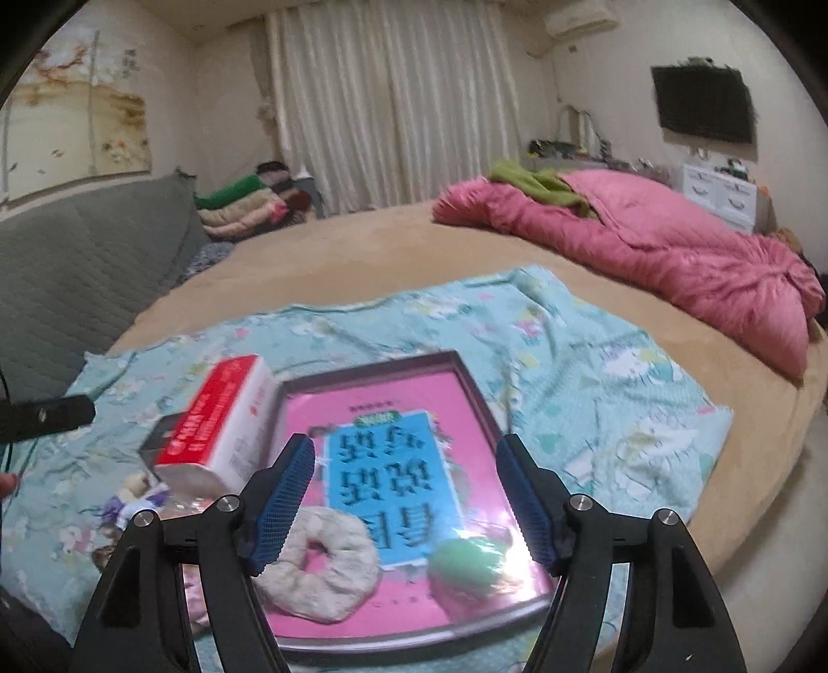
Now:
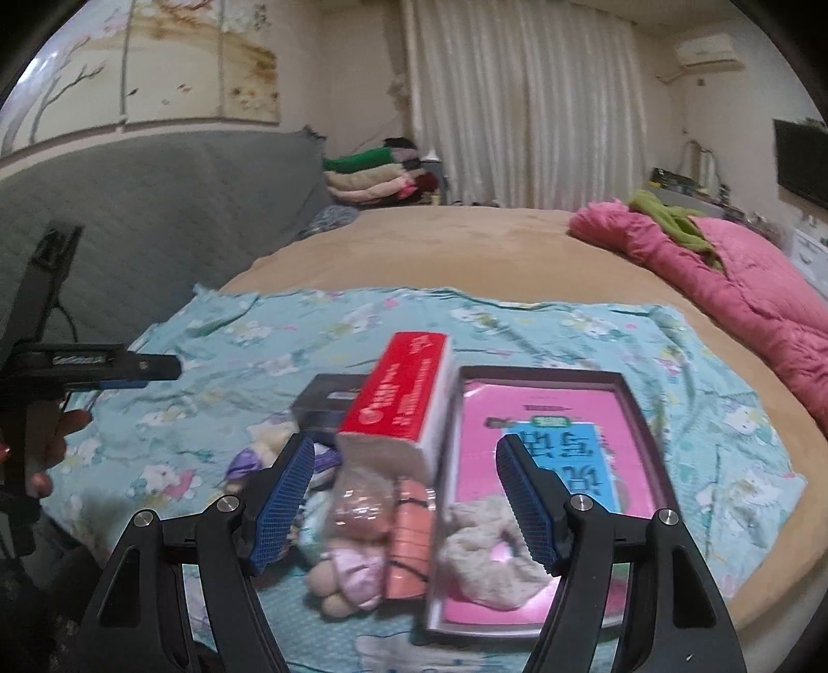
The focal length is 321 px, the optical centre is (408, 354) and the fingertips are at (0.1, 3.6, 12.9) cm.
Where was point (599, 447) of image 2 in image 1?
[431, 436]
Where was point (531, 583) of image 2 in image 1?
[344, 594]
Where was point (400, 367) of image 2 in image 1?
[210, 396]
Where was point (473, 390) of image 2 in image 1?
[295, 403]
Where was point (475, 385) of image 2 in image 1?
[298, 397]
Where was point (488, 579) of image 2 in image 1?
[298, 592]
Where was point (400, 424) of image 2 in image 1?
[197, 451]
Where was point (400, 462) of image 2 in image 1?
[206, 485]
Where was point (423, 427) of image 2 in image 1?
[214, 449]
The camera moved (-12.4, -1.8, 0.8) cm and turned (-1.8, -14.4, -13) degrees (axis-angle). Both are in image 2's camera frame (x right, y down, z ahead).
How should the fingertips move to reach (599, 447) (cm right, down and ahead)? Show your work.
In image 1: (431, 436)
Lens distortion: too large to triangulate
Depth ≈ 29.2 cm
Right of the camera ≈ 20.6 cm
Down from the camera ≈ 10.1 cm
From the fingertips = (right, down, depth) − fingertips = (20.6, 10.1, 29.2) − (0.1, 3.6, 12.9) = (20.5, 6.5, 16.3) cm
Between the fingers? no
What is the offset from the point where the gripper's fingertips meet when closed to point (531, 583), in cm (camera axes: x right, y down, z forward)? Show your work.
In image 1: (344, 594)
Lens distortion: too large to triangulate
Depth ≈ 17.8 cm
Right of the camera ≈ 9.1 cm
Down from the camera ≈ 16.8 cm
From the fingertips = (right, down, depth) − fingertips = (9.1, 16.8, 17.8) − (0.1, 3.6, 12.9) = (9.0, 13.2, 4.9) cm
Between the fingers? no
